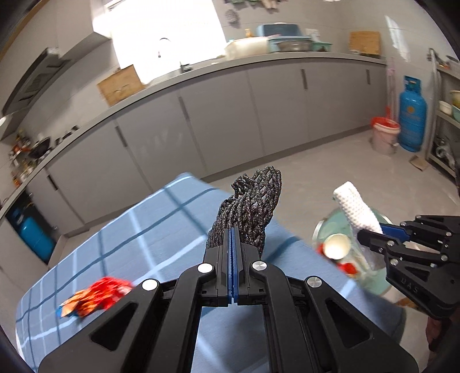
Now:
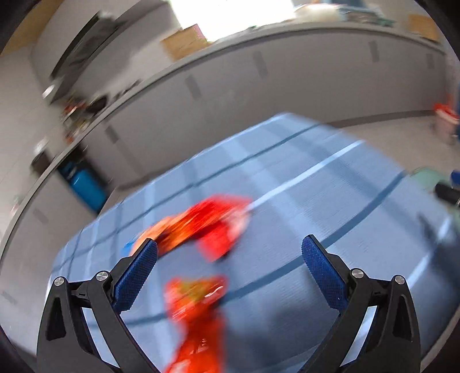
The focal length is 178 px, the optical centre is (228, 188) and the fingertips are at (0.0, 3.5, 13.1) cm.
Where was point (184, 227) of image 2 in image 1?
[92, 298]
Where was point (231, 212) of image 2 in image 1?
[120, 290]
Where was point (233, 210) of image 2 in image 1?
[121, 288]
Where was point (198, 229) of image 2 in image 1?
[100, 300]
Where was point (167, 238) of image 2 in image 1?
[83, 305]
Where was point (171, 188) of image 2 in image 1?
[88, 256]
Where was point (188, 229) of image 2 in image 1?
[94, 300]
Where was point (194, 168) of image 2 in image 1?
[102, 241]
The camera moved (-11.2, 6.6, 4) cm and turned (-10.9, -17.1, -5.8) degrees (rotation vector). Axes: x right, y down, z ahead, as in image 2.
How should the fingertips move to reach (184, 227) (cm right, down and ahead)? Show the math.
In image 1: (92, 298)
Lens distortion: too large to triangulate
Estimated depth ≈ 22.8 cm
Right of the camera ≈ -5.8 cm
Down from the camera ≈ 5.2 cm
From the fingertips = (right, down, depth) - fingertips = (-5.8, 5.2, 22.8) - (0.0, 3.5, 13.1) = (-5.8, 1.7, 9.7) cm
Between the fingers? no
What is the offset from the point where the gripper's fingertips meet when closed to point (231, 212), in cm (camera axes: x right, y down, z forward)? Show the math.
In image 1: (120, 290)
Lens distortion: too large to triangulate
Estimated depth ≈ 22.4 cm
Right of the camera = (x - centre x) · depth / focal length = (231 - 228) · 22.4 / 178 = 0.4 cm
Down from the camera = (y - centre y) · depth / focal length = (212 - 188) · 22.4 / 178 = 3.0 cm
From the fingertips = (right, down, depth) - fingertips = (0.4, 3.0, 22.4) - (0.0, 3.5, 13.1) = (0.4, -0.5, 9.3) cm
Between the fingers? no
